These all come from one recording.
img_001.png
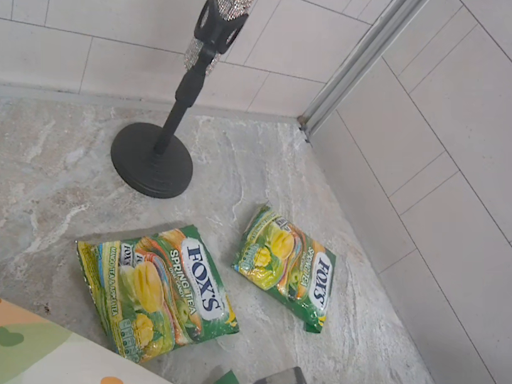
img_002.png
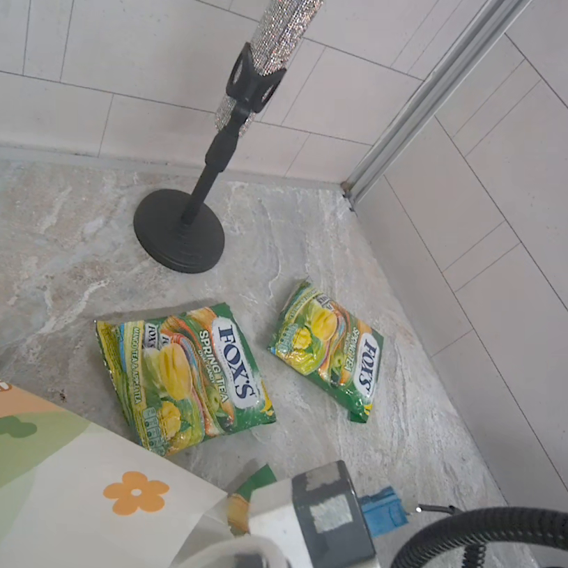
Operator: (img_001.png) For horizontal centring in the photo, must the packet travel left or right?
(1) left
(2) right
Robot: (2) right
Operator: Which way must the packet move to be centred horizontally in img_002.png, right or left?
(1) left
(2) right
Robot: (2) right
